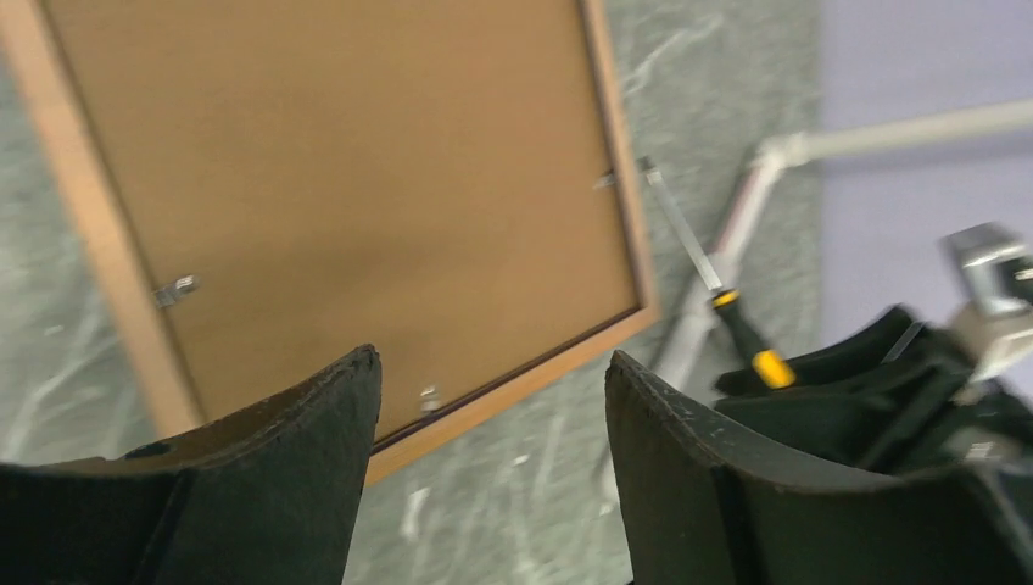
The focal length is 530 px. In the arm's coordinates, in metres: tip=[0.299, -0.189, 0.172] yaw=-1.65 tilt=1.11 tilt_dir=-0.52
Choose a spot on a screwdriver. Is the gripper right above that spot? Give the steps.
Screwdriver: pixel (758, 354)
Where the gripper would land: (308, 341)
Offset right in the picture: about 0.248 m
Offset up in the picture: about -0.006 m
Picture right, in the arm's axes = (cos(yaw), sin(yaw)) = (cos(-1.65), sin(-1.65)) = (-0.079, -0.997)
Picture up, in the arm's axes = (-sin(yaw), cos(yaw)) = (0.997, -0.079)
Move = offset right * picture right + offset up * picture up = 0.248 * (-0.079, -0.997) + (-0.006) * (0.997, -0.079) = (-0.026, -0.247) m
Goal = tip + move = (0.299, -0.189) + (-0.026, -0.247) = (0.273, -0.436) m
Distance to move = sqrt((-0.026)^2 + (-0.247)^2) = 0.248 m
Lined up (within 0.02 m)? 0.248 >= 0.02, so no
